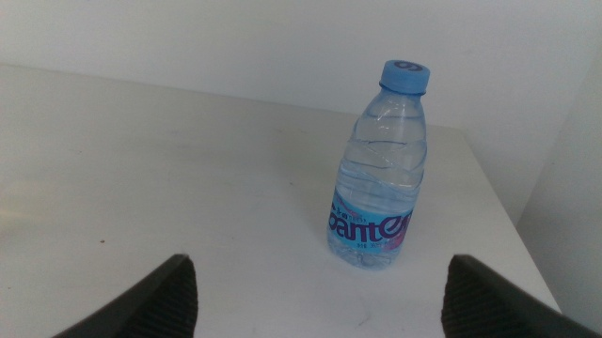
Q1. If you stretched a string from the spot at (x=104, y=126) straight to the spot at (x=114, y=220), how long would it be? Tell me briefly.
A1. About 18.9 centimeters.

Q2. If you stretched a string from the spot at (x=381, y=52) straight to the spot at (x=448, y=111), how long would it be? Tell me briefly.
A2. About 13.5 centimeters.

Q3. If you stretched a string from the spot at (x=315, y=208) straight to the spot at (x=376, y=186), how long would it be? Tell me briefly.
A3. About 11.9 centimeters.

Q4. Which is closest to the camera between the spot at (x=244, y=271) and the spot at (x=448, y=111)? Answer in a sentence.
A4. The spot at (x=244, y=271) sits closer.

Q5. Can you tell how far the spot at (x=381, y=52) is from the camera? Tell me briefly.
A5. Depth: 58.6 centimeters.

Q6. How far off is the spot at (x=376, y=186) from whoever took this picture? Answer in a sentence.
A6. It's about 30.7 centimeters away.

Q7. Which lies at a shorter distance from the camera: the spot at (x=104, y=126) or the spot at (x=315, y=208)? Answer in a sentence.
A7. The spot at (x=315, y=208) is closer.

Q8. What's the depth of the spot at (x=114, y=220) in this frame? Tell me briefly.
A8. About 36.4 centimeters.

